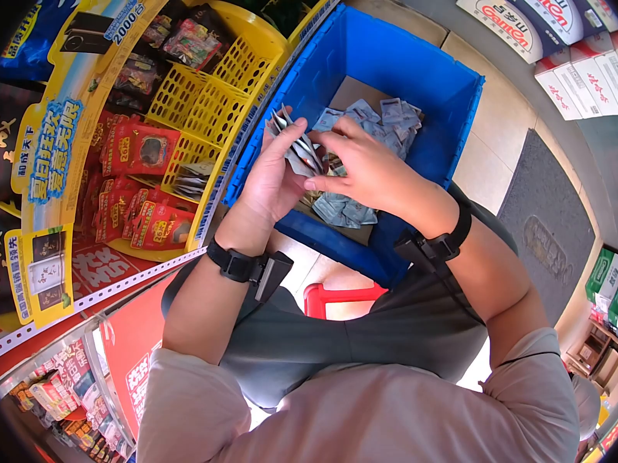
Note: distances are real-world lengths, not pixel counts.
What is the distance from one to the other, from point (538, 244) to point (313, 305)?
1.16 m

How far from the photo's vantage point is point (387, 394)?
228 millimetres

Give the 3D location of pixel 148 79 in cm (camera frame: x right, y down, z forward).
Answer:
(-37.5, -34.3, 36.7)

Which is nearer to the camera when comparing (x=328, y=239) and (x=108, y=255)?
(x=108, y=255)

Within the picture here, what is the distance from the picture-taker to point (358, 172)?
26.0 cm

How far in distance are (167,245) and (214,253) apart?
367 mm

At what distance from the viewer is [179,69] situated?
0.44 m

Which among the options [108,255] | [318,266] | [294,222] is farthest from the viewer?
[318,266]

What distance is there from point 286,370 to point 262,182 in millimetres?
314

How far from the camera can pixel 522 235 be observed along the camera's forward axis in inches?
30.64

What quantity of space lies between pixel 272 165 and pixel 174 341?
0.26 m

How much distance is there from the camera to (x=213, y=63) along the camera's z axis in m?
0.45

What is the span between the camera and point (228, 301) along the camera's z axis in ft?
0.94

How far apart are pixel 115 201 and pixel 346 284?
0.79 metres

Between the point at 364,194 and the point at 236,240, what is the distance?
161mm

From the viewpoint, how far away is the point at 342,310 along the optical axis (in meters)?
0.88

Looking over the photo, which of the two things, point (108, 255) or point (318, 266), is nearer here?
point (108, 255)

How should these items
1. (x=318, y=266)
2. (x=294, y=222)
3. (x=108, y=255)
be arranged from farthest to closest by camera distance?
(x=318, y=266) → (x=294, y=222) → (x=108, y=255)

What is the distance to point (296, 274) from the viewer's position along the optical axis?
0.87m

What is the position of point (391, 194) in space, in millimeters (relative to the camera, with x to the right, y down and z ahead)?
(91, -41, 251)

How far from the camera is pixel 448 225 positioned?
0.23 metres

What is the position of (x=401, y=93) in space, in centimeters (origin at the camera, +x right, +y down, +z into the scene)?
(31.4, -47.9, 67.8)
